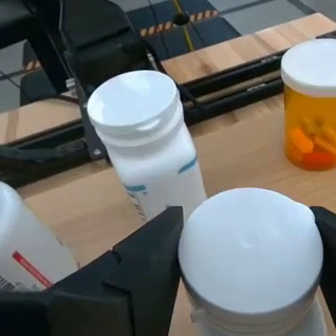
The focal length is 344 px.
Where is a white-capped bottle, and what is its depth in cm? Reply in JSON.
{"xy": [250, 248], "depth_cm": 9.1}
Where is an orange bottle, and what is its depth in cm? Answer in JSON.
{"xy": [326, 106], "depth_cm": 17.6}
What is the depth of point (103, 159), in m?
0.431
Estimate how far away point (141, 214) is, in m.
0.172
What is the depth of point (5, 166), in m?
0.406
